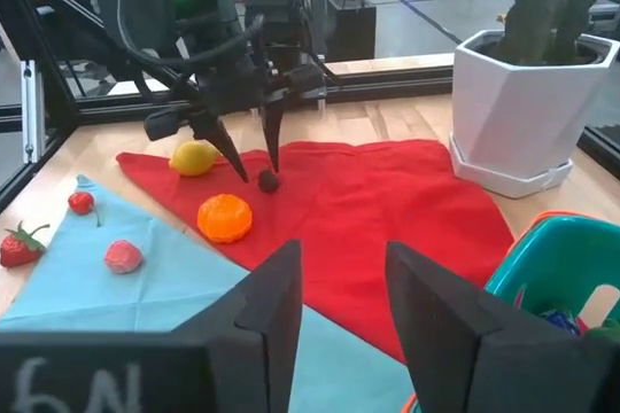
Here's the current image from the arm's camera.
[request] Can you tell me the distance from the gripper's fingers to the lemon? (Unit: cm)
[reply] 38 centimeters.
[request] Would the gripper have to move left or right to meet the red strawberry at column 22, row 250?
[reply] Left, no doubt.
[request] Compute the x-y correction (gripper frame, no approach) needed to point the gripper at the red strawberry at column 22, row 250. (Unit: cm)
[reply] It's 29 centimeters left and 11 centimeters down.
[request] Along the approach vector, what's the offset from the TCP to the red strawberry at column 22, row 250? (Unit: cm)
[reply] 22 centimeters ahead.
